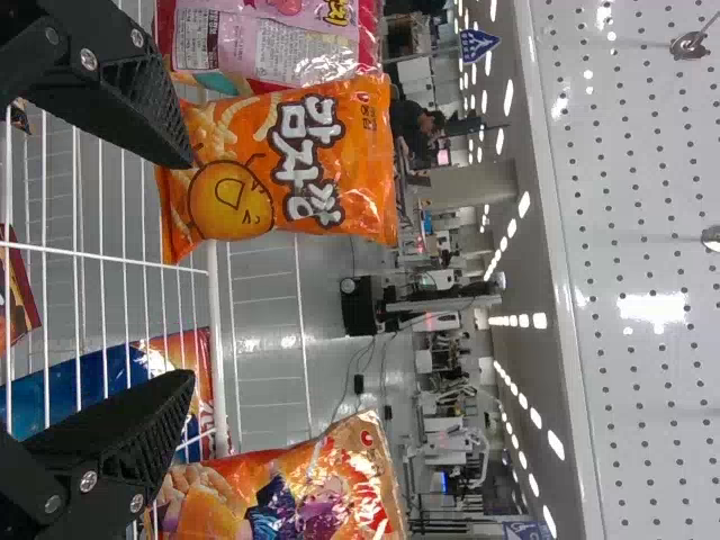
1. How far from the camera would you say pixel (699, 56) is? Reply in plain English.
About 38.9 centimetres.
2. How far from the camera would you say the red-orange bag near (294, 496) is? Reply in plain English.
About 37.4 centimetres.
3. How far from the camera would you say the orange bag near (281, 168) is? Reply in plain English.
About 39.8 centimetres.
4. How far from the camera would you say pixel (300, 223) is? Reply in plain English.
About 41.2 centimetres.
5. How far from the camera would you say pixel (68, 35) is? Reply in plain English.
About 9.7 centimetres.
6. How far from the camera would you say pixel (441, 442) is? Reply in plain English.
About 617.2 centimetres.
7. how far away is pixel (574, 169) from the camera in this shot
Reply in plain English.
40.0 centimetres or so.
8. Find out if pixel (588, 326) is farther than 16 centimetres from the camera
Yes
